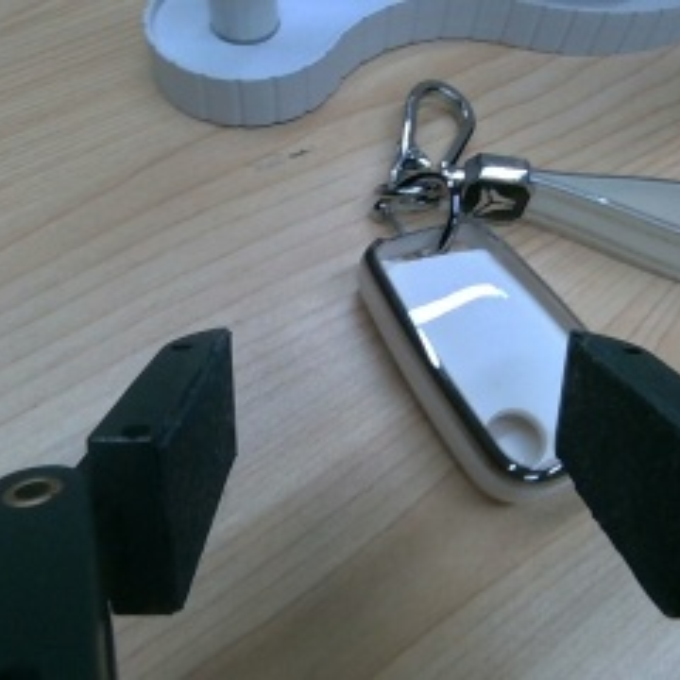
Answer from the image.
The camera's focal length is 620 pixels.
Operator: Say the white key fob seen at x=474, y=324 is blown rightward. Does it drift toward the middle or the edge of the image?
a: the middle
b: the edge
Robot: b
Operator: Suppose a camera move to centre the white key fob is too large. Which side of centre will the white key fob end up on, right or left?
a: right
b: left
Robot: b
